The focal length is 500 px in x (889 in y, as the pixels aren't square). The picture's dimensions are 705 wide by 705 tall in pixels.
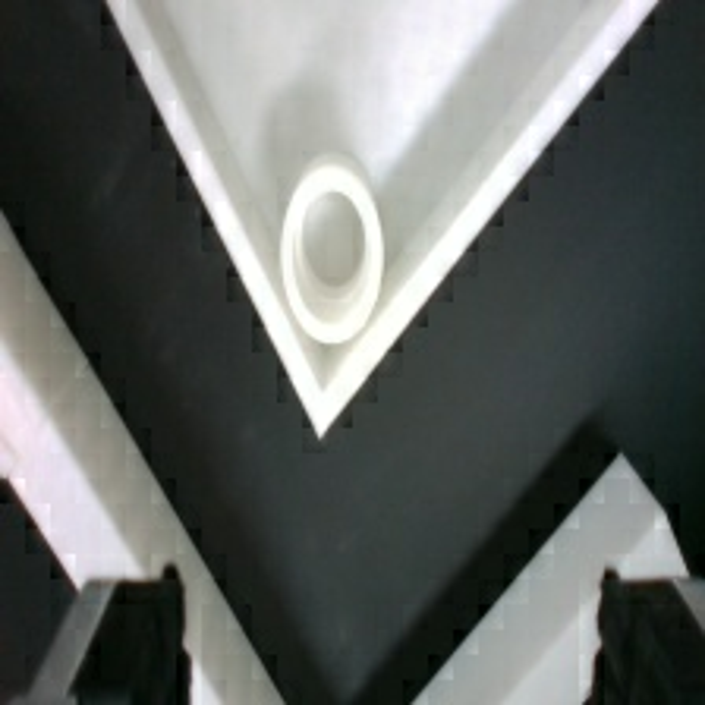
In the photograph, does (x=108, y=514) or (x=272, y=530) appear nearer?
(x=108, y=514)

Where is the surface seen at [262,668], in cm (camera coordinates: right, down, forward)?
(-3.8, 7.3, 20.2)

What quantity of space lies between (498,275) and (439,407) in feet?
0.119

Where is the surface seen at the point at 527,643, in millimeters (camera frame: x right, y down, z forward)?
(63, 62, 186)

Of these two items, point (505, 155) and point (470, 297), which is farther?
point (470, 297)

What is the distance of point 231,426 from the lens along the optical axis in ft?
0.630

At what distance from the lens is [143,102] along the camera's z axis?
0.169 meters

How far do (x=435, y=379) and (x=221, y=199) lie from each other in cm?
8.9

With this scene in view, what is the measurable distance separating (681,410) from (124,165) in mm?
217

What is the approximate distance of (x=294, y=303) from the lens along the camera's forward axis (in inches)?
6.04

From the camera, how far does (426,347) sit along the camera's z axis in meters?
0.189

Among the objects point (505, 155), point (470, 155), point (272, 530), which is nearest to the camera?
point (505, 155)

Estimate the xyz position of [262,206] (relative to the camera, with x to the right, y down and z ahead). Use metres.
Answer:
(-0.033, -0.027, 0.173)

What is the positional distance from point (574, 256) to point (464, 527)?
0.240ft

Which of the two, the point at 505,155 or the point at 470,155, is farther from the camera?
the point at 470,155

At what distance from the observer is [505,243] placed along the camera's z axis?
0.603ft

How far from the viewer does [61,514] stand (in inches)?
6.69

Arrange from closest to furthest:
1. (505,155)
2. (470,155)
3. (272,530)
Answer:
(505,155)
(470,155)
(272,530)

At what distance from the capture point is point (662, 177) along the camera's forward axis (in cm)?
18.3

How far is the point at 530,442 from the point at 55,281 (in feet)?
0.595

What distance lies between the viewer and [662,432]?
20.0cm

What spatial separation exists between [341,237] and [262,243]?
0.029 m

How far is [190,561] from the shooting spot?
0.186 m
